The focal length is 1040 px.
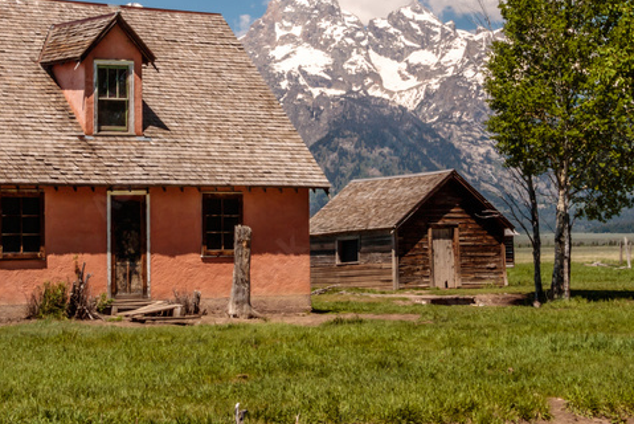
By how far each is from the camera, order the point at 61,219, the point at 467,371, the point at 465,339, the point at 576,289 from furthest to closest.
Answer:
the point at 576,289 → the point at 61,219 → the point at 465,339 → the point at 467,371

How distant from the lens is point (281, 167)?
28.5m

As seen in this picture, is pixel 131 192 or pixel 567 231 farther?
pixel 567 231

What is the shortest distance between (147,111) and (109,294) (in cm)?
528

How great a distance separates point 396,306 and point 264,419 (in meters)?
18.8

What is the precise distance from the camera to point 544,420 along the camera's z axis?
499 inches

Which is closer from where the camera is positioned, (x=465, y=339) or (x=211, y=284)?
(x=465, y=339)

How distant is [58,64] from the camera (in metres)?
27.3

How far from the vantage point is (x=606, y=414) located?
13263mm

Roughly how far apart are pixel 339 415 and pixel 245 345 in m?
7.18

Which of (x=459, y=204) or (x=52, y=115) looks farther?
(x=459, y=204)

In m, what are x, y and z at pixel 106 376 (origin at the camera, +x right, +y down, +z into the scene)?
(-2.93, 2.28, 14.62)

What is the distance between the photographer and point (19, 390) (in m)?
13.4

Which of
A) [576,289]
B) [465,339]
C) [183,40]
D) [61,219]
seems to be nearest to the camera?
[465,339]

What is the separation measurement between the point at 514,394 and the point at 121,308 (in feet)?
46.9

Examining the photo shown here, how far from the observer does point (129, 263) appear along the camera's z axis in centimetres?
2652

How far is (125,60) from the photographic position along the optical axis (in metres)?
27.0

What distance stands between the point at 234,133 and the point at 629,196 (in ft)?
57.5

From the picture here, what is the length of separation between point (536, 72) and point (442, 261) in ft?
46.2

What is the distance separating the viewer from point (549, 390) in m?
14.2

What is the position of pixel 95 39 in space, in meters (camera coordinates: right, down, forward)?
(-5.66, -4.42, 26.32)

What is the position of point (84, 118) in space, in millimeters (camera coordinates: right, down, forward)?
(-6042, -2418, 26793)

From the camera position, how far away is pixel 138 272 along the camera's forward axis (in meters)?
26.6
